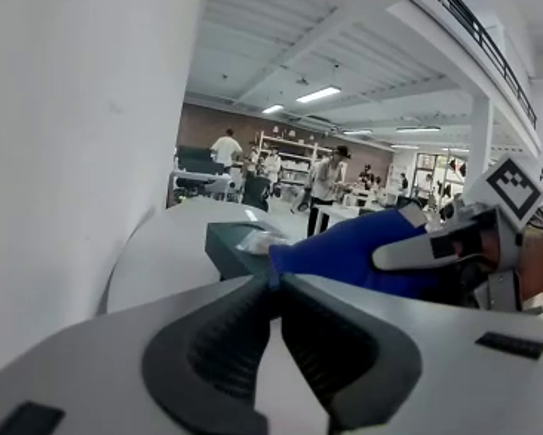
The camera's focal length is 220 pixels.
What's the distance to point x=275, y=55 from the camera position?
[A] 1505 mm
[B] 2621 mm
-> B
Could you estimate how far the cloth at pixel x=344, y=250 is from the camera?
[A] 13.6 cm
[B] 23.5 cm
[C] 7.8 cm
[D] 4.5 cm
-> B
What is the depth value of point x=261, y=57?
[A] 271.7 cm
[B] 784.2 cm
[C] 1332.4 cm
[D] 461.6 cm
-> A
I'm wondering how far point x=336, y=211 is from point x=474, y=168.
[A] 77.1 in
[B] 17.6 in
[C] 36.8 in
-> A
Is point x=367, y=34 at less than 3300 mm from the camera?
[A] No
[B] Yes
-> B
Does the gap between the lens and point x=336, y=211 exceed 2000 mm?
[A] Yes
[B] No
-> A
